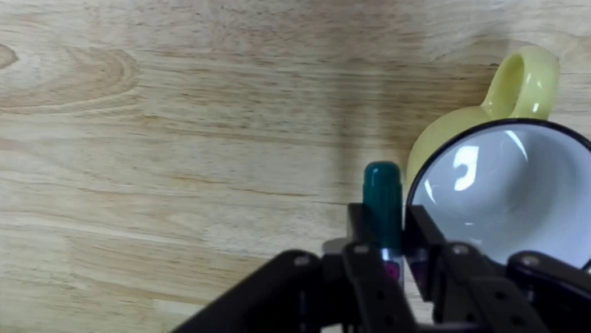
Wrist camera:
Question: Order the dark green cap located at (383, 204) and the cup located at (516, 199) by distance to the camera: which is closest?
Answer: The dark green cap

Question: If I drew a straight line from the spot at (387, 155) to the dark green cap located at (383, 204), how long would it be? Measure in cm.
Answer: 12.6 centimetres

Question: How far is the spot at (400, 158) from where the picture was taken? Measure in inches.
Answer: 11.3 inches

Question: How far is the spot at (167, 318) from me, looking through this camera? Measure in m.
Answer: 0.363 metres

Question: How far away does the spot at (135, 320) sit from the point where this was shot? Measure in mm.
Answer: 370 millimetres

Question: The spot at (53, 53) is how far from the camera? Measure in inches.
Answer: 12.4 inches

